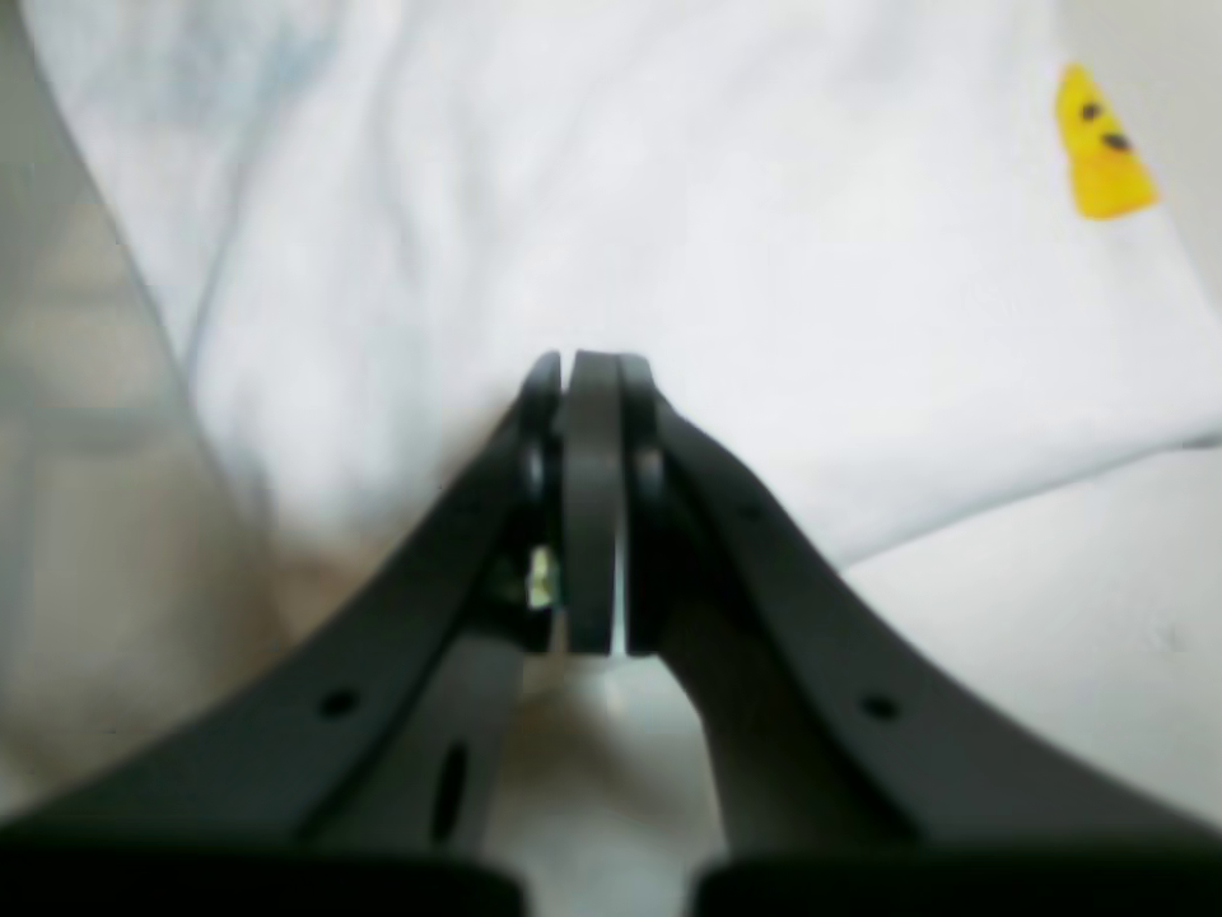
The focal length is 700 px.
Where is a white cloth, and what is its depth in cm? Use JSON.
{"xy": [432, 189], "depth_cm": 16.5}
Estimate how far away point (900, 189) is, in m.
0.16
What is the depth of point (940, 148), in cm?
16.1
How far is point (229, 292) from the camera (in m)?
0.17
